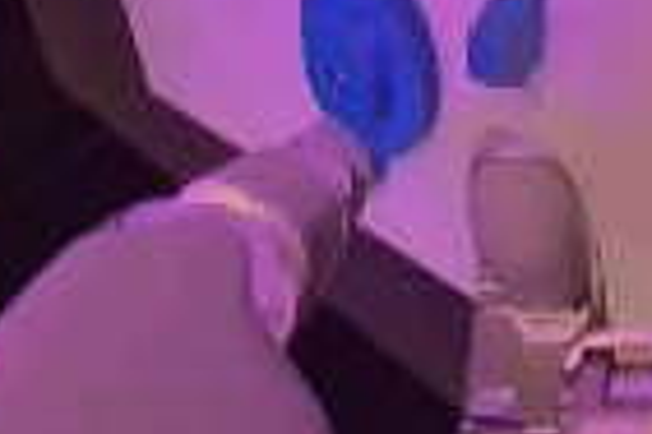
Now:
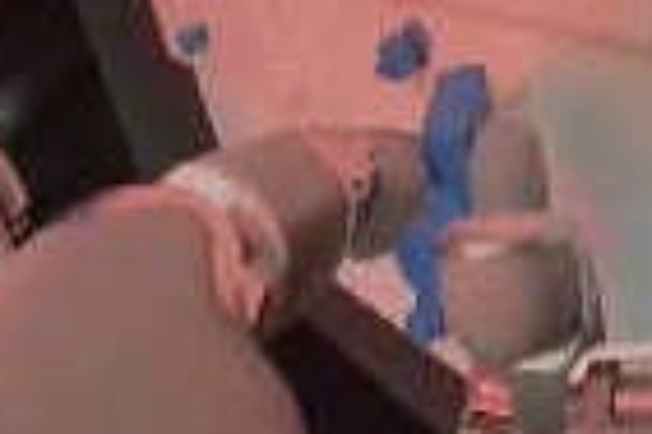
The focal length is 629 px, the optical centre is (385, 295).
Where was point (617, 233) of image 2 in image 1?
[576, 2]
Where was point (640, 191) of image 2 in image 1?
out of view
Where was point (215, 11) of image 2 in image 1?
out of view
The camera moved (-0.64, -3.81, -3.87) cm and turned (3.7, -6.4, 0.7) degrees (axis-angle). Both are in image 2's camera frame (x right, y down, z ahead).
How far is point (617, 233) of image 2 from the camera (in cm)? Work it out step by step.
Match in image 1: (576, 2)
Lens distortion: too large to triangulate
Depth ≈ 19.5 cm
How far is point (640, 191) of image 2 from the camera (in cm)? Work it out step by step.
Match in image 1: out of view, so can't triangulate
Depth ≈ 17.9 cm
